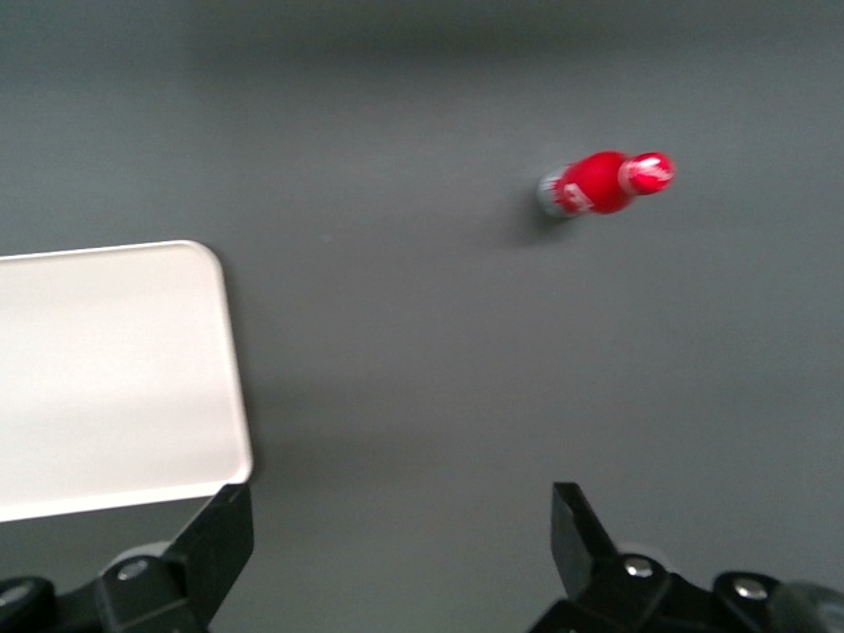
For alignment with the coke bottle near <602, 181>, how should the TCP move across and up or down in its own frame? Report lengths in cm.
To center the coke bottle near <602, 181> on the tool axis, the gripper moves 14.6 cm right and 12.8 cm up.
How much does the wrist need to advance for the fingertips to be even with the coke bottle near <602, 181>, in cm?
Along the tool axis, the coke bottle near <602, 181> sits beyond the tool tip by 26.6 cm.
